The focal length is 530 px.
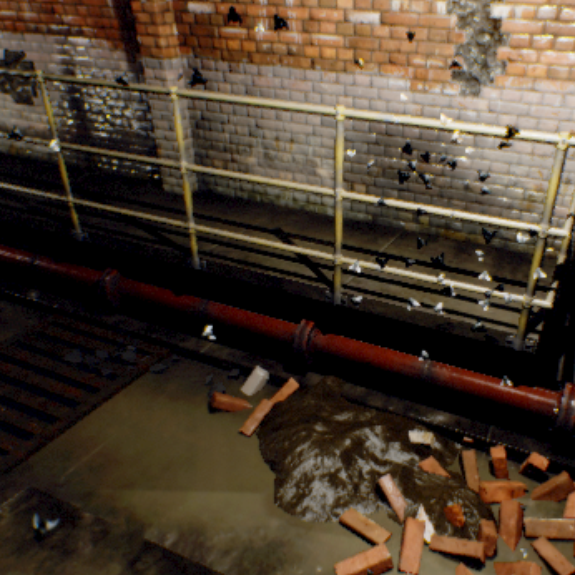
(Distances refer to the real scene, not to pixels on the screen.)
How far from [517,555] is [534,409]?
960 millimetres

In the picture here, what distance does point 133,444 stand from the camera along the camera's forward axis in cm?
396

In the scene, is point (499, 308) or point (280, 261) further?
point (280, 261)

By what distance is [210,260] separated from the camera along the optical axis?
4.38 m

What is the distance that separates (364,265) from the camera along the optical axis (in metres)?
3.61

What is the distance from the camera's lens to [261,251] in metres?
4.51

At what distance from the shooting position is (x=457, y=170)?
440 cm

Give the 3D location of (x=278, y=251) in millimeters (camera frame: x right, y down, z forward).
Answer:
(-41, -285, 4503)

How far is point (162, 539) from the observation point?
3.22 metres

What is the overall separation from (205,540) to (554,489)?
224 centimetres

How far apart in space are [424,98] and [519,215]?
1236mm

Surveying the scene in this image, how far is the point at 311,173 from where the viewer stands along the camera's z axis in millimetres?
5178

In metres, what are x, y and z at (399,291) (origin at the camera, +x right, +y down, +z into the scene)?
(0.84, 0.04, 3.81)

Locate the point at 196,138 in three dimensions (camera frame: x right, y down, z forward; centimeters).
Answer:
(-86, -149, 572)

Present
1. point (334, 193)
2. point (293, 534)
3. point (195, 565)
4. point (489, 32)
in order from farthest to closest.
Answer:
point (489, 32), point (334, 193), point (293, 534), point (195, 565)

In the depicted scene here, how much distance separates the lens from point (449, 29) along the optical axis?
400 cm

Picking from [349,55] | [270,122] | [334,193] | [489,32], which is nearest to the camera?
[334,193]

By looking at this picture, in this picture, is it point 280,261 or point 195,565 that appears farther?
point 280,261

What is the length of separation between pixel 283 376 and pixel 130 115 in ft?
11.2

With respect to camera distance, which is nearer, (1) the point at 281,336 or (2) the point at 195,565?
(2) the point at 195,565

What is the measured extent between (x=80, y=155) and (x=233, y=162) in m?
2.14

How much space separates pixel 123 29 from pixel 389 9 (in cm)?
276

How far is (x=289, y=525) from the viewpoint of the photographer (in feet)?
10.6
